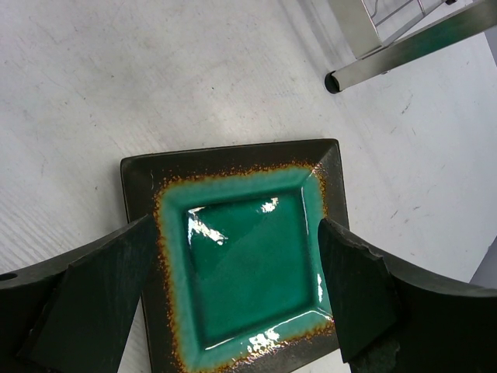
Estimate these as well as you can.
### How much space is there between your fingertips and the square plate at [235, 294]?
13.8cm.

